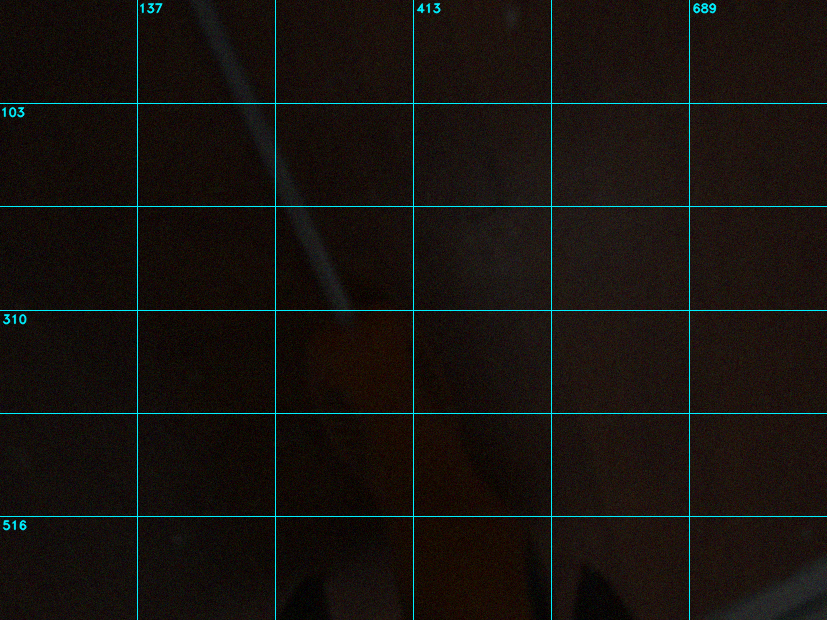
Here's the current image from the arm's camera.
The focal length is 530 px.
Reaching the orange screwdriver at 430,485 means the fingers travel 0.3 cm left, 2.2 cm up and 0.2 cm forward.
